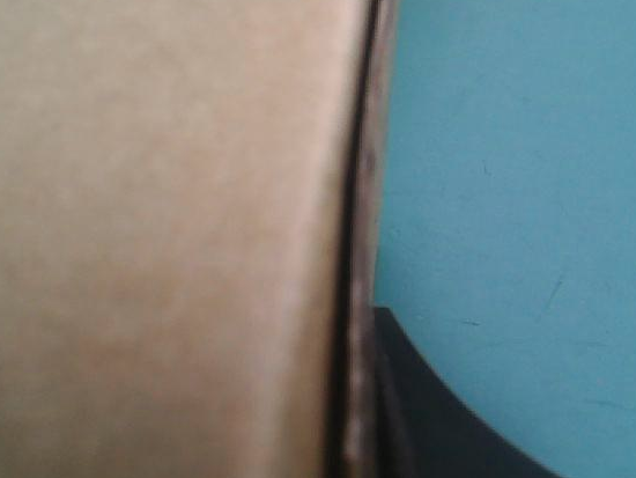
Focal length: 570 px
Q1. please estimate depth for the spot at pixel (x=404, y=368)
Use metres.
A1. 0.10 meters

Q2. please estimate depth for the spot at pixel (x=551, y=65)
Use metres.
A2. 0.24 meters

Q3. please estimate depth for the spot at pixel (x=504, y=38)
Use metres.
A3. 0.25 meters

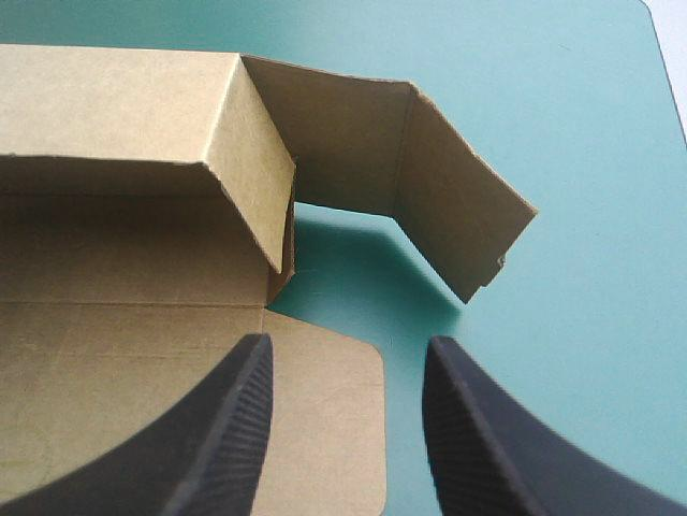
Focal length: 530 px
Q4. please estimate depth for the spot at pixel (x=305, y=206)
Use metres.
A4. 0.48 meters

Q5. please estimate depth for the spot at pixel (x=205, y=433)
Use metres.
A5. 0.08 meters

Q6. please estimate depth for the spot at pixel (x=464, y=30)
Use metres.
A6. 0.60 meters

